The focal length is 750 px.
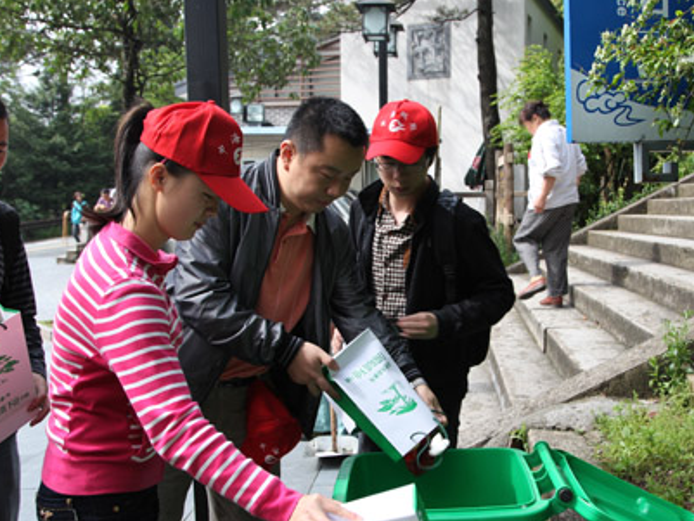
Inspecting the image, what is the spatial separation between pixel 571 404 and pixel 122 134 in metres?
3.03

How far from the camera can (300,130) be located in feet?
7.34

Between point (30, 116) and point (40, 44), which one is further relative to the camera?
point (30, 116)

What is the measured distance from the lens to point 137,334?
5.13 feet

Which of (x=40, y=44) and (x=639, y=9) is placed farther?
(x=40, y=44)

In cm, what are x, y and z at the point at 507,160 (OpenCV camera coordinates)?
(263, -164, 1214)

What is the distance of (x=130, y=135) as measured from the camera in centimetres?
191

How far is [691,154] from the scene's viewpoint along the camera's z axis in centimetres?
1102

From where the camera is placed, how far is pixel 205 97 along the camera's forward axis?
2393mm

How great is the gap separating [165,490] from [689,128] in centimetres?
275

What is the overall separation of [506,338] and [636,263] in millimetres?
1394

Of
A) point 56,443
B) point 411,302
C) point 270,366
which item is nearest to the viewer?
point 56,443

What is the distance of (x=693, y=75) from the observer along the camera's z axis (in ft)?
9.72

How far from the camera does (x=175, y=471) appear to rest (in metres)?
2.36

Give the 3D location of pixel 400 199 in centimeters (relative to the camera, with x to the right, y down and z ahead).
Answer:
(22, -24, 300)

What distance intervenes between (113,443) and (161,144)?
0.69 meters

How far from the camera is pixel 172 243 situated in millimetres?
2499

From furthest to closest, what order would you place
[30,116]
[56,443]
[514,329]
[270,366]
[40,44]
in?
[30,116]
[40,44]
[514,329]
[270,366]
[56,443]

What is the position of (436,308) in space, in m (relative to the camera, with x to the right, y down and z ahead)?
(0.36, 0.20, 2.99)

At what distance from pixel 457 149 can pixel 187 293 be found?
20.0 metres

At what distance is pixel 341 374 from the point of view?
2.05 metres

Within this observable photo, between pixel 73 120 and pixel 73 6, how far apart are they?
113 ft

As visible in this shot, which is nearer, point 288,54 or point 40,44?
point 40,44
